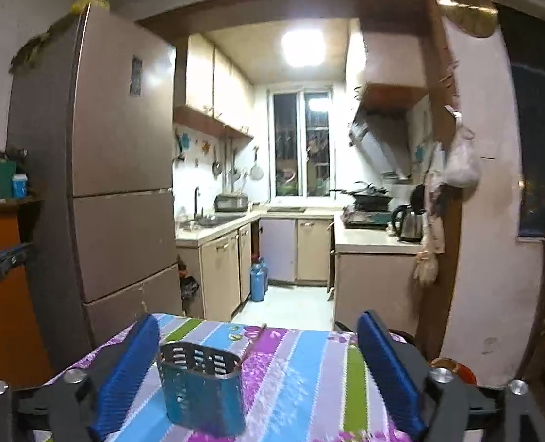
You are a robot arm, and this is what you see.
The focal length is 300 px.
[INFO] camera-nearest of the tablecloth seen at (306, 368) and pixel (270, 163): The tablecloth seen at (306, 368).
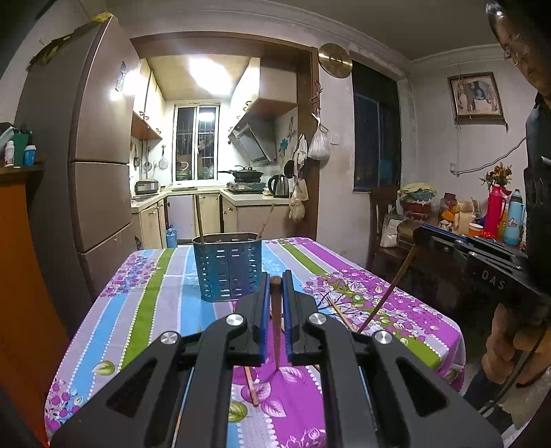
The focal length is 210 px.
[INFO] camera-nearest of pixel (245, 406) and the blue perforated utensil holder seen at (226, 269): Pixel (245, 406).
